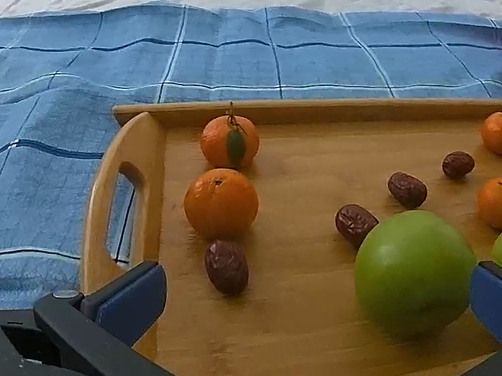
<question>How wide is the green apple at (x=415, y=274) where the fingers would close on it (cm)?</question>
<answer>The real-world width of the green apple at (x=415, y=274) is close to 5.8 centimeters.</answer>
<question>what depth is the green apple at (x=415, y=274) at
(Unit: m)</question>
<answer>The z-distance from the camera to the green apple at (x=415, y=274) is 0.198 meters.</answer>
